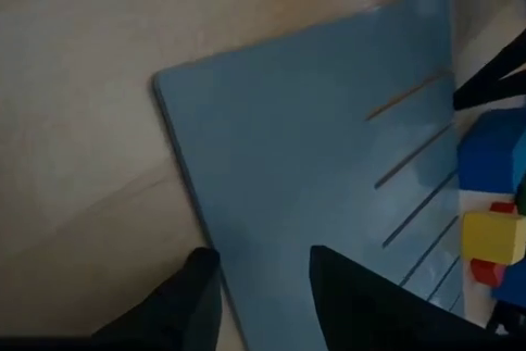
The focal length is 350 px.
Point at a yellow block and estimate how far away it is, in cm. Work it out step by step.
Pixel: (495, 232)
Opposite edges: (491, 261), (496, 212)
Apparent size = √((496 - 491)² + (261 - 212)²) = 49 px
Real size ≈ 3.4 cm
Depth = focal length · real size / apparent size = 350 · 3.4 / 49 = 24.3 cm
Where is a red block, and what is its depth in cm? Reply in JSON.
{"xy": [487, 271], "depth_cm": 26.4}
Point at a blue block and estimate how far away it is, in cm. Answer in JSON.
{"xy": [497, 150], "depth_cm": 20.8}
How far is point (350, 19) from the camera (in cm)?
14.1
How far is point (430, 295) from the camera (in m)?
0.220
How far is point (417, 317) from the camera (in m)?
0.062
